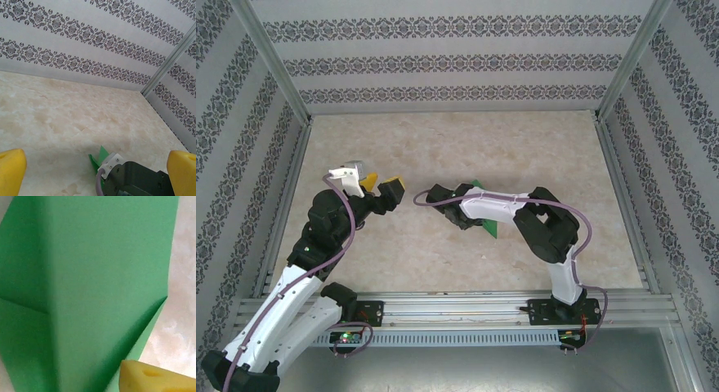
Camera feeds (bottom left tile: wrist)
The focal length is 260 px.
<question>Is the plane seen at (96, 248) in excess of 60 mm from the lens?</question>
<answer>Yes.</answer>
<question>Is the spot at (194, 224) in excess of 70 mm from the lens?</question>
<answer>Yes.</answer>
<question>Is the spot at (181, 385) in excess of 180 mm from the lens?</question>
<answer>No.</answer>
<question>Is the spot at (14, 230) in excess of 50 mm from the lens?</question>
<answer>Yes.</answer>
<question>Is the spot at (87, 374) in excess of 200 mm from the lens?</question>
<answer>No.</answer>
<question>Is the spot at (146, 366) in excess of 210 mm from the lens?</question>
<answer>No.</answer>
<question>What's the depth of the spot at (25, 290) in this frame in mm?</question>
<answer>Approximately 95 mm.</answer>
<question>Tell me the distance from the viewpoint to the spot at (162, 234). In mm, please.</question>
<answer>Approximately 140 mm.</answer>
